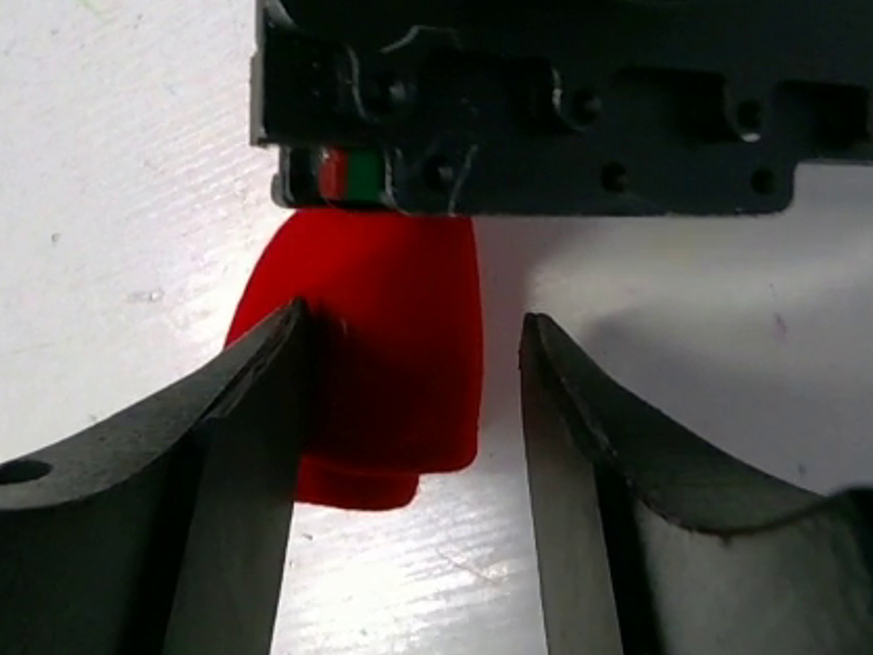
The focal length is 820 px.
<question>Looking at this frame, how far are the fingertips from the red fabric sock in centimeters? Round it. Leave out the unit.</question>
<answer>1</answer>
